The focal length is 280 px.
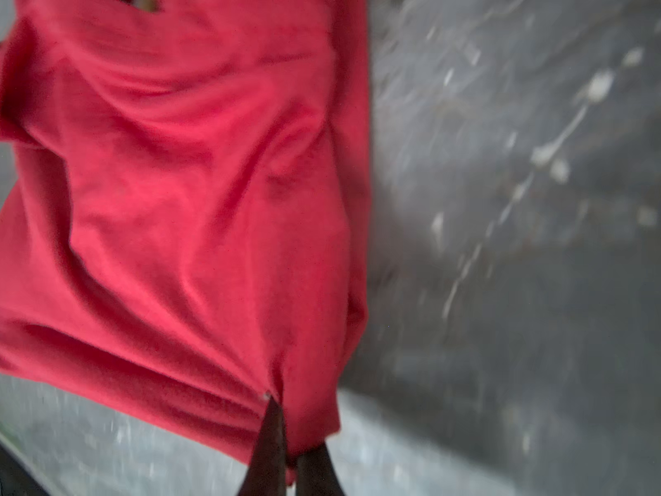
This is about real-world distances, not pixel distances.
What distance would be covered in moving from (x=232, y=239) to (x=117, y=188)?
0.06 metres

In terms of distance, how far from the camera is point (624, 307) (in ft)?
0.28

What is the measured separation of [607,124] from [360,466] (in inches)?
5.15

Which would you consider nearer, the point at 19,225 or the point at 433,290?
the point at 433,290

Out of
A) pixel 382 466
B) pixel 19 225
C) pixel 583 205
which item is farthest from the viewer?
pixel 19 225

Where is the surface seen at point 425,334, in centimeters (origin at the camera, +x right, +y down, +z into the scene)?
(3.2, 2.8, 10.1)

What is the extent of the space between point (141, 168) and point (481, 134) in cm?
12.7

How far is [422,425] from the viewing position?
105 mm

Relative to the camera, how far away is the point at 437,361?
0.10 metres

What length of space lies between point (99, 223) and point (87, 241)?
11 mm

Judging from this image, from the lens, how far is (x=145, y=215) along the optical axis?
11.2 cm

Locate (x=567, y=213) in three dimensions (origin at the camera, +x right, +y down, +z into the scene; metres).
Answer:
(0.064, -0.009, 0.086)

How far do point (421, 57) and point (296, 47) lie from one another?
4.1cm

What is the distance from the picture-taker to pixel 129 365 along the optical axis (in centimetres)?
12.9

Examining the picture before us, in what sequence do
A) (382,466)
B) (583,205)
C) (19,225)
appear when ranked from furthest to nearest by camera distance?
1. (19,225)
2. (382,466)
3. (583,205)

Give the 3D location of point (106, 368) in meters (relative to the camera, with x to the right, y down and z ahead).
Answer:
(-0.117, 0.059, 0.132)

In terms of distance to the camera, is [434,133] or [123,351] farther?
[123,351]

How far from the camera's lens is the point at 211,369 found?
11.5 cm

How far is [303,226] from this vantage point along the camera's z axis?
0.312 ft

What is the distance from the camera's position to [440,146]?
0.305ft

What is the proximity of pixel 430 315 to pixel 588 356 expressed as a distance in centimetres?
4.1

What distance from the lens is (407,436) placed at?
107 millimetres
